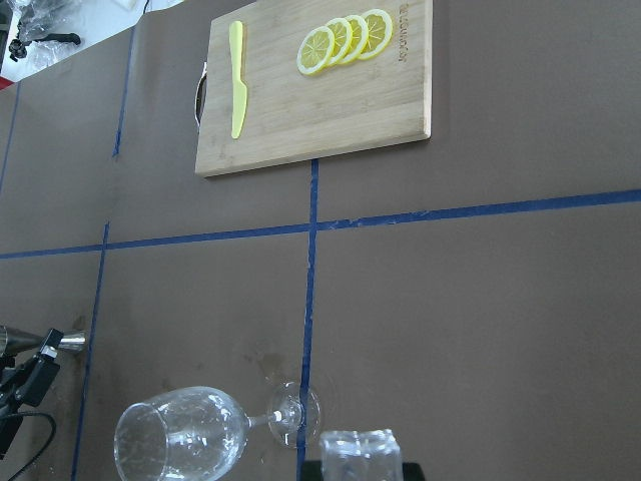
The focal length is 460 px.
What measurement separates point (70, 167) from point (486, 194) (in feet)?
2.455

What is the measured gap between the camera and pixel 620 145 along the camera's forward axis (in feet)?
1.270

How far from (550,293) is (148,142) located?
61.6cm

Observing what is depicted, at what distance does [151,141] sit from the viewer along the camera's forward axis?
73.4cm

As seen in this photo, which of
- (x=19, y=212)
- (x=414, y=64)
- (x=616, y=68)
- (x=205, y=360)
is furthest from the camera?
(x=19, y=212)

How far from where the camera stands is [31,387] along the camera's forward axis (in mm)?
586

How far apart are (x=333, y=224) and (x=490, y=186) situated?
0.173m

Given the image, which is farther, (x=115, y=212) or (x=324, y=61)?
(x=115, y=212)

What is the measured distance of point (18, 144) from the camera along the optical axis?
0.986 meters

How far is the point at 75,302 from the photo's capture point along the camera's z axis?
29.97 inches

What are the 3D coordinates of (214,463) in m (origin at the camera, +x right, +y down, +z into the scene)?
(-0.082, 0.173, 0.357)

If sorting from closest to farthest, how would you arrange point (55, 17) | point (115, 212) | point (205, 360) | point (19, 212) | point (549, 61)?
1. point (549, 61)
2. point (205, 360)
3. point (115, 212)
4. point (19, 212)
5. point (55, 17)

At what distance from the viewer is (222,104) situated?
0.636 m

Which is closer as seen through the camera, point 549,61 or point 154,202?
point 549,61

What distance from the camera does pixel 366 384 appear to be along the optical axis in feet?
1.532

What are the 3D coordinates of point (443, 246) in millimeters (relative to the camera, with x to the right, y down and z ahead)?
(118, 7, 452)

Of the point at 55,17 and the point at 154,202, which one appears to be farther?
the point at 55,17

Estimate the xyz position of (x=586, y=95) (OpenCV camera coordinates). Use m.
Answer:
(0.234, -0.127, 0.409)

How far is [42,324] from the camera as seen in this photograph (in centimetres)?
80.1

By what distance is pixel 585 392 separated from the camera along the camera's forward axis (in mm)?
368

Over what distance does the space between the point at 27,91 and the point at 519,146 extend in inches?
40.86

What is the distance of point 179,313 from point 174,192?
17.8 centimetres

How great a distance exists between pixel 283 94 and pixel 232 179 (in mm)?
132
